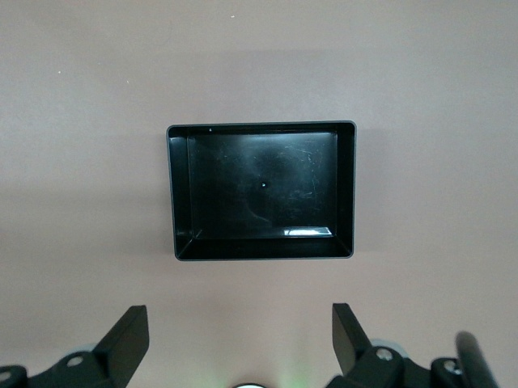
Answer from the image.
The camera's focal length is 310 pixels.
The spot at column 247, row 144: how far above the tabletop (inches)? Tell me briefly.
Measured up from the tabletop, the spot at column 247, row 144 is at 0 inches.
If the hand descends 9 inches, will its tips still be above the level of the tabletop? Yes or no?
Yes.
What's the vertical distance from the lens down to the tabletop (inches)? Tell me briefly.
The lens's height over the tabletop is 25 inches.
